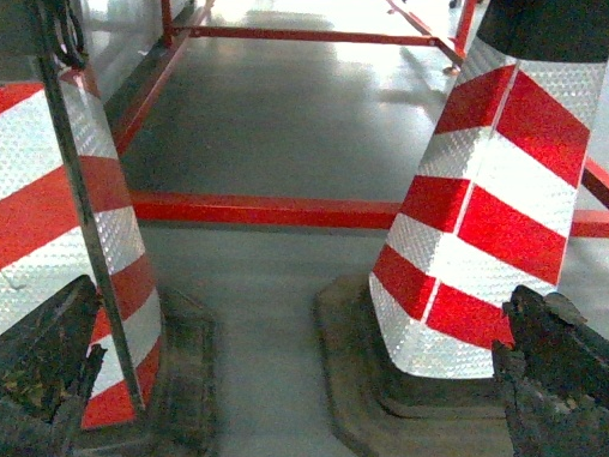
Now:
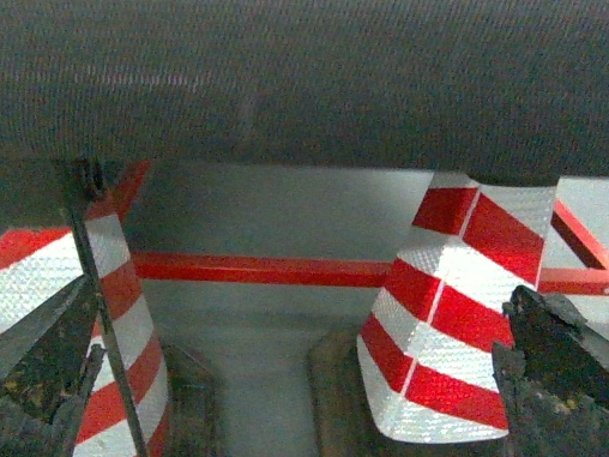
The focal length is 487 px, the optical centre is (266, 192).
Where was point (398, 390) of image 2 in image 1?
[418, 317]
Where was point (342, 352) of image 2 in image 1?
[351, 296]
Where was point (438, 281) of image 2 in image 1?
[466, 183]
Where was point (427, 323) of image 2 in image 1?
[453, 234]
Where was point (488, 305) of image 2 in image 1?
[523, 210]
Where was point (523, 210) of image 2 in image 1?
[567, 91]
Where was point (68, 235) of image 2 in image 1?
[40, 93]
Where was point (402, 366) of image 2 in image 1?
[422, 289]
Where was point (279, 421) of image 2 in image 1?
[284, 364]
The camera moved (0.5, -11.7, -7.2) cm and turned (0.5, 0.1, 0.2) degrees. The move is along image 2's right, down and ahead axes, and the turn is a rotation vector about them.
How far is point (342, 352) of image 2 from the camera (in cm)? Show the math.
Match in image 1: (351, 296)
Lens distortion: small
Corrected for the turn = (351, 296) rotated by (-0.5, -0.1, -0.2) degrees = (351, 300)
Shift in y = 300 - 352 = -52 px
Pixels from centre = 300 - 192 = 108 px
Depth = (focal length × move down - pixels from centre × move ahead) / shift = (487 × (-11.7) - 108 × (-7.2)) / (-52) = (-5697.9 - (-777.6)) / (-52) = -4920.3 / (-52) = 94.6 cm
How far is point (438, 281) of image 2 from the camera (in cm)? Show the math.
Match in image 1: (466, 183)
Lens distortion: small
Corrected for the turn = (466, 183) rotated by (-0.5, -0.1, -0.2) degrees = (465, 187)
Shift in y = 187 - 281 = -94 px
Pixels from centre = 187 - 192 = -5 px
Depth = (focal length × move down - pixels from centre × move ahead) / shift = (487 × (-11.7) - (-5) × (-7.2)) / (-94) = (-5697.9 - 36) / (-94) = -5733.9 / (-94) = 61.0 cm
